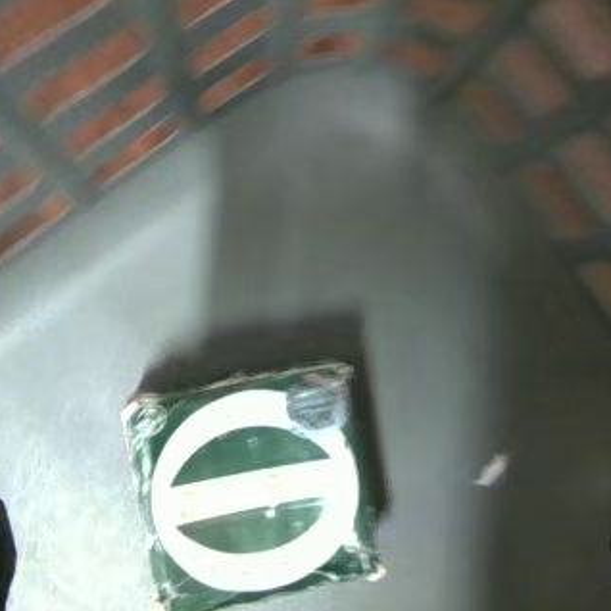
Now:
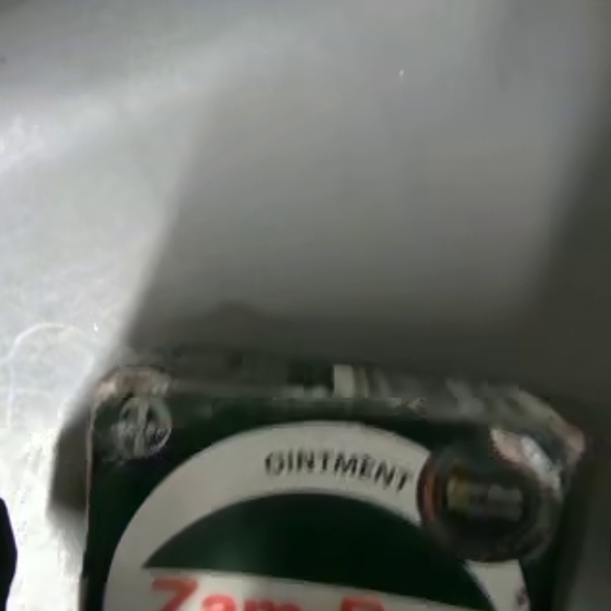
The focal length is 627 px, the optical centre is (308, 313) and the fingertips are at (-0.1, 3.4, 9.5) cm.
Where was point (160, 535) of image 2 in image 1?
[174, 469]
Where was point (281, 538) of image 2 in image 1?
[229, 455]
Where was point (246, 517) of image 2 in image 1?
[211, 449]
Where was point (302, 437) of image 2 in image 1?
[225, 403]
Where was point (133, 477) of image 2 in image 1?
[151, 446]
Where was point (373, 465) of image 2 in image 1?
[260, 407]
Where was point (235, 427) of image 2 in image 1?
[194, 408]
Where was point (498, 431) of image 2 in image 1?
[309, 374]
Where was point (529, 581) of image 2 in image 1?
[346, 435]
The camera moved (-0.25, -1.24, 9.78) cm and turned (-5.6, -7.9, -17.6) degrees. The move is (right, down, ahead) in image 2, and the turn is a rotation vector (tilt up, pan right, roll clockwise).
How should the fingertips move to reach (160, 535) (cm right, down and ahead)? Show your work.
In image 1: (174, 469)
Lens distortion: small
Corrected for the turn = (174, 469) rotated by (5.6, 7.9, 17.6) degrees = (233, 371)
Parallax in y = 371 - 535 = -164 px
Pixels from centre = 371 - 313 = 58 px
Depth = (focal length * move down - pixels from centre * move ahead) / parallax = (627 * (-1.24) - 58 * 9.78) / (-164) = (-777.48 - 567.24) / (-164) = -1344.72 / (-164) = 8.2 cm
Right of the camera = (x - centre x) * depth / focal length = (160 - 308) * 8.2 / 627 = -1.9 cm
Down from the camera = (y - centre y) * depth / focal length = (535 - 313) * 8.2 / 627 = 2.9 cm
Offset = (right, down, depth) - fingertips = (-1.9, 2.9, 8.2) - (-0.1, 3.4, 9.5) = (-1.8, -0.5, -1.3) cm
If I closed now, would that point be between the fingertips? yes
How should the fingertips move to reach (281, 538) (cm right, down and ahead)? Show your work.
In image 1: (229, 455)
Lens distortion: small
Corrected for the turn = (229, 455) rotated by (5.6, 7.9, 17.6) degrees = (286, 375)
Parallax in y = 375 - 538 = -163 px
Pixels from centre = 375 - 313 = 62 px
Depth = (focal length * move down - pixels from centre * move ahead) / parallax = (627 * (-1.24) - 62 * 9.78) / (-163) = (-777.48 - 606.36) / (-163) = -1383.84 / (-163) = 8.5 cm
Right of the camera = (x - centre x) * depth / focal length = (281 - 308) * 8.5 / 627 = -0.4 cm
Down from the camera = (y - centre y) * depth / focal length = (538 - 313) * 8.5 / 627 = 3.1 cm
Offset = (right, down, depth) - fingertips = (-0.4, 3.1, 8.5) - (-0.1, 3.4, 9.5) = (-0.3, -0.3, -1.0) cm
If I closed now, would that point be between the fingertips? yes
